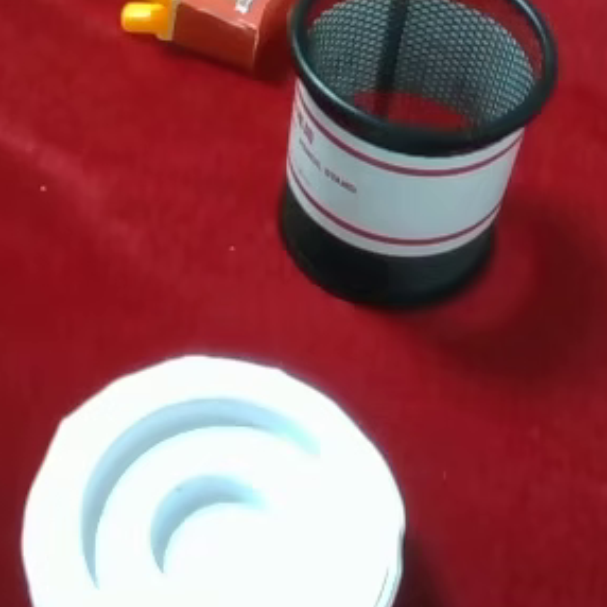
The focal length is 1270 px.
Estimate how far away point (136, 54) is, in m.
0.531
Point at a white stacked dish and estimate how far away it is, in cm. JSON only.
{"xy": [215, 504], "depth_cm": 37.7}
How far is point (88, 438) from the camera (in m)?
0.363
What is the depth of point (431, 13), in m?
0.459
